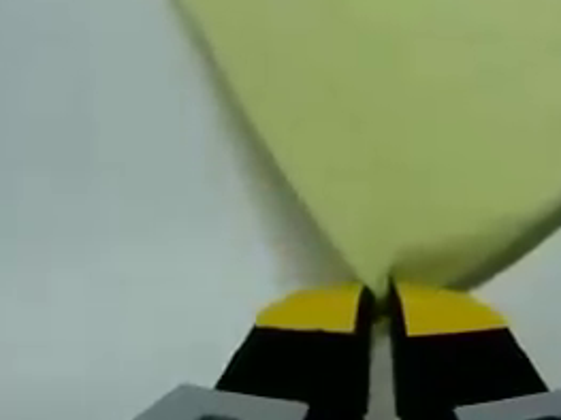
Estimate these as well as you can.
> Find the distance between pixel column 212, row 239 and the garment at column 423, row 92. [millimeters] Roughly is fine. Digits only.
114
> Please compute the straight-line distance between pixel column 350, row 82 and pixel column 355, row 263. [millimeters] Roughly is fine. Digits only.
86
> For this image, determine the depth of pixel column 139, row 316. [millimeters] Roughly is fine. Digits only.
130
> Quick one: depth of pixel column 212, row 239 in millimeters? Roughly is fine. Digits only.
147
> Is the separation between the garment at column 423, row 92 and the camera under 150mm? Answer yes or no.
no
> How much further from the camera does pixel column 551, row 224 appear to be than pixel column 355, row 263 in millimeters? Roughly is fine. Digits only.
23
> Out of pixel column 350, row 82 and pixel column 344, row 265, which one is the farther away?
pixel column 350, row 82
